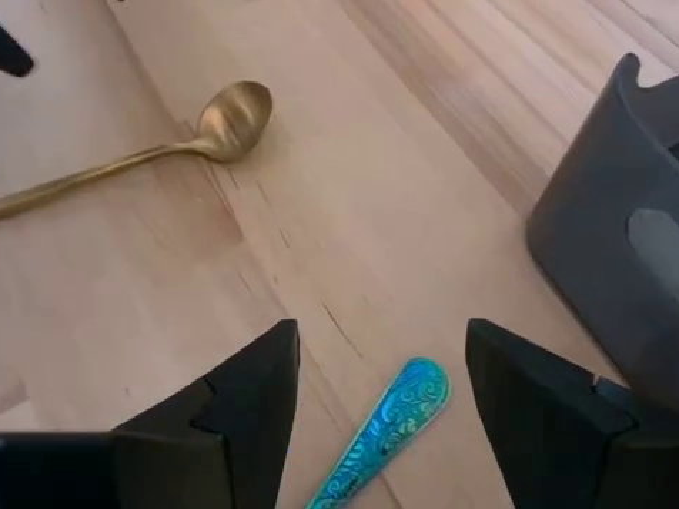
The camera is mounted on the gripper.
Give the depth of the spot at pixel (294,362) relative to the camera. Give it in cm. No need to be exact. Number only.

10

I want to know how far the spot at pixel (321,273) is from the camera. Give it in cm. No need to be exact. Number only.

19

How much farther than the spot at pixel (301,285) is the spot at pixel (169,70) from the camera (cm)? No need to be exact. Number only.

5

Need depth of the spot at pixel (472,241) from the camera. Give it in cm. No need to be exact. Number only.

20

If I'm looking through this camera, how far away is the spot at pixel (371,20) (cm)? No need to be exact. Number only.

26

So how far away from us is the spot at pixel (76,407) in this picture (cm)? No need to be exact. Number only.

16

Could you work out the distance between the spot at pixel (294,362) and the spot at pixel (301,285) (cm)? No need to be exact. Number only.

9

